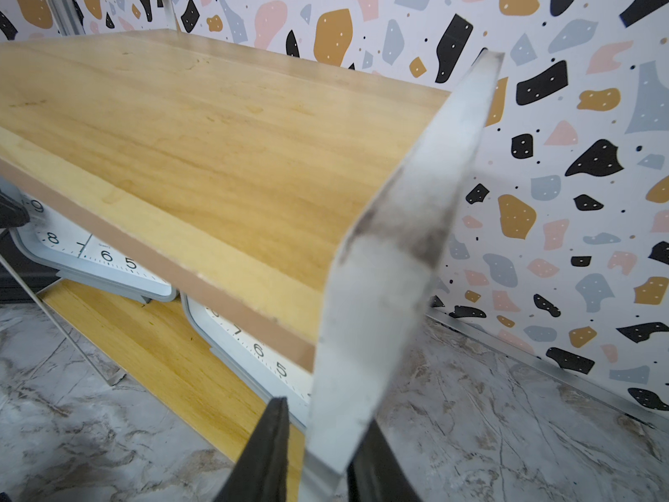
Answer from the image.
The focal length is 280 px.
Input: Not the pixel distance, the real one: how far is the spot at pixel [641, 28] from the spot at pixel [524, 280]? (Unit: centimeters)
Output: 27.4
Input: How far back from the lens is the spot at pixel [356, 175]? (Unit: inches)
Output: 3.9
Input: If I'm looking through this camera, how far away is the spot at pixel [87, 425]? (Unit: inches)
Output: 12.2
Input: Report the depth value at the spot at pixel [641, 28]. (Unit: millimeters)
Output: 259
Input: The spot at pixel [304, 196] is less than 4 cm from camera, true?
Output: No
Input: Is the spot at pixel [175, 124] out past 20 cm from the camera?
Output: No
